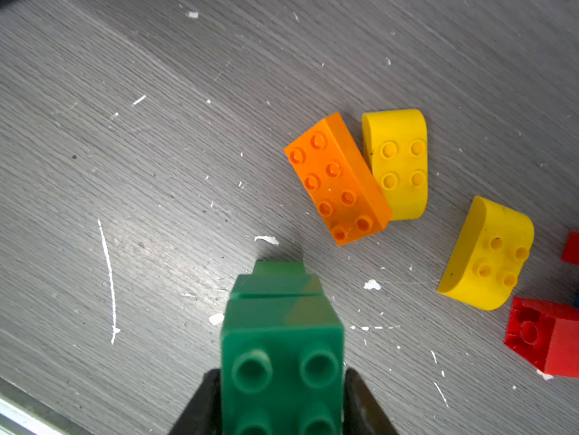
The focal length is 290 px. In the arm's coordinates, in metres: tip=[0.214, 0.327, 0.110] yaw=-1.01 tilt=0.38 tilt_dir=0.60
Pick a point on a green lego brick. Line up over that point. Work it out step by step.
Green lego brick: at (281, 334)
Where the gripper would land: (289, 383)
Offset right in the picture ≈ -0.002 m
Offset up in the picture ≈ 0.024 m
Picture right, in the arm's axes = (cos(yaw), sin(yaw)) = (cos(-1.01), sin(-1.01)) = (0.532, -0.847)
Picture up, in the arm's axes = (-sin(yaw), cos(yaw)) = (0.847, 0.532)
Move = offset right × picture right + offset up × picture up = -0.002 × (0.532, -0.847) + 0.024 × (0.847, 0.532) = (0.019, 0.014) m
Goal = tip + move = (0.214, 0.327) + (0.019, 0.014) = (0.233, 0.341) m
Distance to move = √(0.019² + 0.014²) = 0.024 m
Lined up before moving (within 0.02 m)? 0.024 ≥ 0.02, so no
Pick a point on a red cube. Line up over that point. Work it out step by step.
Red cube: at (567, 341)
Where the gripper would land: (289, 383)
Offset right in the picture ≈ 0.158 m
Offset up in the picture ≈ -0.020 m, after correcting for the viewing angle (in raw pixels, the point is above the landing spot)
Picture right, in the arm's axes = (cos(yaw), sin(yaw)) = (cos(-1.01), sin(-1.01)) = (0.532, -0.847)
Picture up, in the arm's axes = (-sin(yaw), cos(yaw)) = (0.847, 0.532)
Move = offset right × picture right + offset up × picture up = 0.158 × (0.532, -0.847) + (-0.020) × (0.847, 0.532) = (0.067, -0.144) m
Goal = tip + move = (0.214, 0.327) + (0.067, -0.144) = (0.281, 0.183) m
Distance to move = √(0.067² + (-0.144)²) = 0.159 m
Lined up before moving (within 0.02 m)? 0.159 ≥ 0.02, so no
